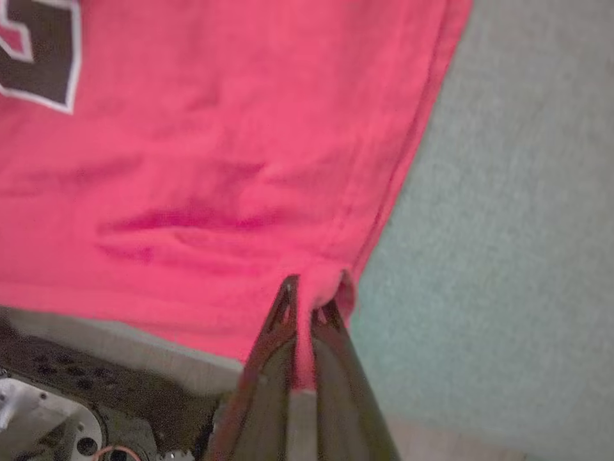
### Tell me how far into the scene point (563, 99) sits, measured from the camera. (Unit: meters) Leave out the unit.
0.148

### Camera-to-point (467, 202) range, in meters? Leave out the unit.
0.153

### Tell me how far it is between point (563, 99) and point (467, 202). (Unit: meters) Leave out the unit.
0.062

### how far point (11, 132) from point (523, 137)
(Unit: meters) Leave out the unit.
0.246

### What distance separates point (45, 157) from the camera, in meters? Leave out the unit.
0.151

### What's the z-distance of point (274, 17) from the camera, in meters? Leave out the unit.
0.132

